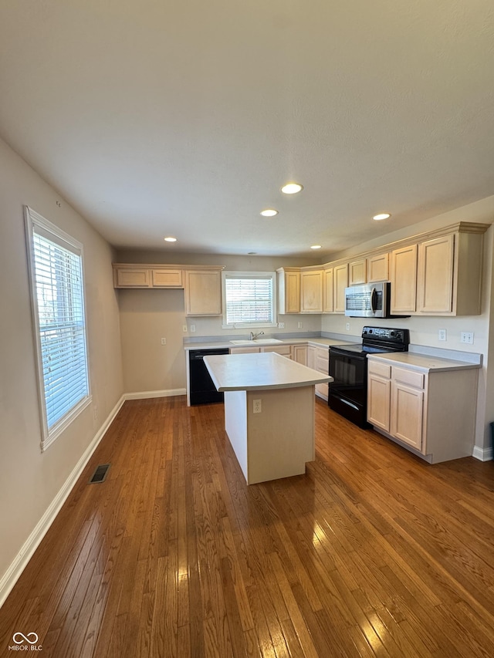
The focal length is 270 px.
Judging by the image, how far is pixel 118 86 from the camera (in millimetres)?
1224

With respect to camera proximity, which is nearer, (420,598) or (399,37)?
(399,37)

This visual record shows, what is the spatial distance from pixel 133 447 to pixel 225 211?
109 inches

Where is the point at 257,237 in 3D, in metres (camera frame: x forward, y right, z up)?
(3.86, 0.15, 1.30)

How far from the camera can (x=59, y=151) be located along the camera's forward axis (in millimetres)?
1721

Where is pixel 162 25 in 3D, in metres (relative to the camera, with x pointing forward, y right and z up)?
(0.97, -0.30, 1.09)

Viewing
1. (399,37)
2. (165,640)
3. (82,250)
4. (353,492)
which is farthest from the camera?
(82,250)

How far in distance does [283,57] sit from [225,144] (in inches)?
25.3

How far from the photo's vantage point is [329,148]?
173 cm

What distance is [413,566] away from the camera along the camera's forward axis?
157 centimetres

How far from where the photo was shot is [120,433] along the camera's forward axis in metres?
3.37

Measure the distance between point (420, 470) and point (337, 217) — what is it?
2712 mm

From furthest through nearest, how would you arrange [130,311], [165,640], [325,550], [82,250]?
1. [130,311]
2. [82,250]
3. [325,550]
4. [165,640]

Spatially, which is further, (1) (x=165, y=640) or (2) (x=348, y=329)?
(2) (x=348, y=329)

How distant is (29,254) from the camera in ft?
6.07

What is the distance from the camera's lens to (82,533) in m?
1.84

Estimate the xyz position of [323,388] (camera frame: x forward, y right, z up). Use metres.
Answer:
(4.41, 1.26, -0.97)

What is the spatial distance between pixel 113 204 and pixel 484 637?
3.76m

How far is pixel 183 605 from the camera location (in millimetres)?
1370

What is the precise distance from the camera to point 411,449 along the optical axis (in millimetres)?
2846

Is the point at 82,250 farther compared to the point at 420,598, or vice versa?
the point at 82,250

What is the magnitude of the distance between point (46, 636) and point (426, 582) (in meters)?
1.92

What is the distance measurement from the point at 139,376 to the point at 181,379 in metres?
0.71
